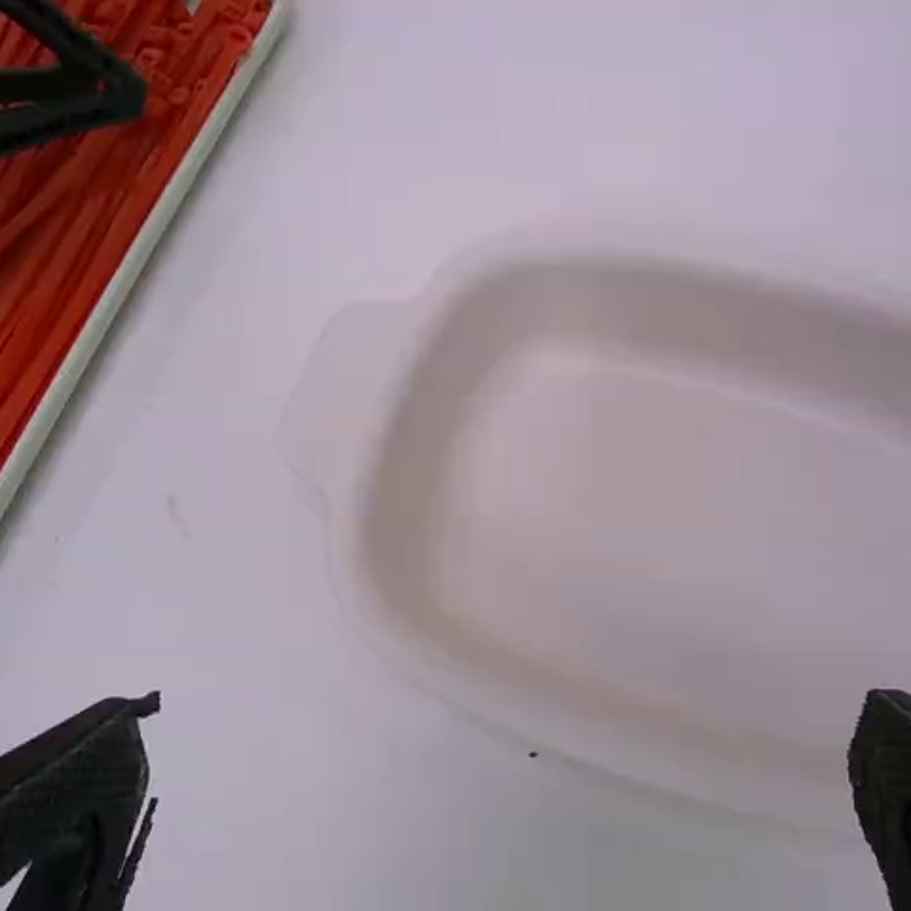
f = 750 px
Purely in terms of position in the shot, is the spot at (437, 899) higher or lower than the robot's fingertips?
lower
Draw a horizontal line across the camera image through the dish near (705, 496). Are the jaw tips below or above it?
below
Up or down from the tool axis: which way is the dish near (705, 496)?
down
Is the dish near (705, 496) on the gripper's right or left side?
right
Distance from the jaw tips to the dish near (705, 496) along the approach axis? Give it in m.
0.136 m
